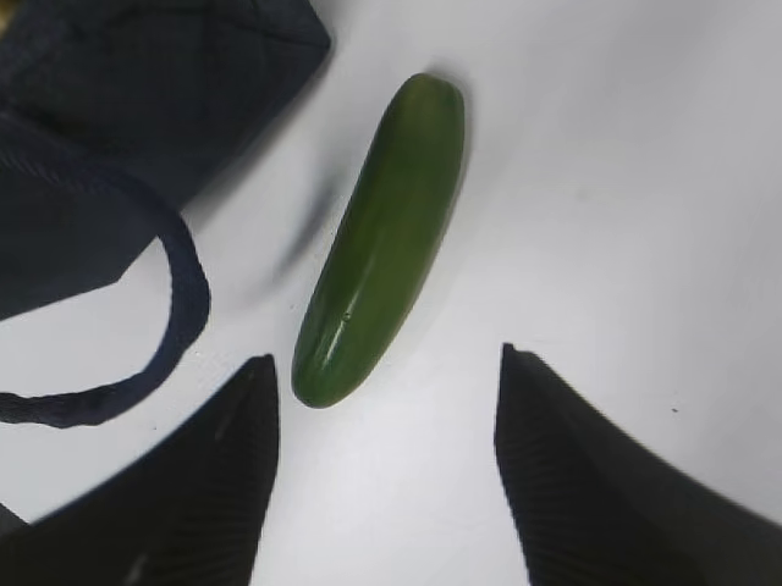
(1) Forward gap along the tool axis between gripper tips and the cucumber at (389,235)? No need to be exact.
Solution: Around 6 in forward.
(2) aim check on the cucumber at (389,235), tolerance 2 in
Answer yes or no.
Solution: yes
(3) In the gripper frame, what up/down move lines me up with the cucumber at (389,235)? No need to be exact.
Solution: You'd move 1 in down.
